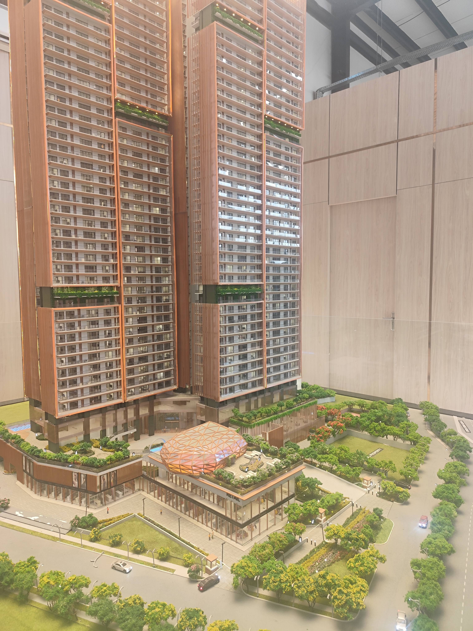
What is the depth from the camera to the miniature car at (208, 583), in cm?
109.5
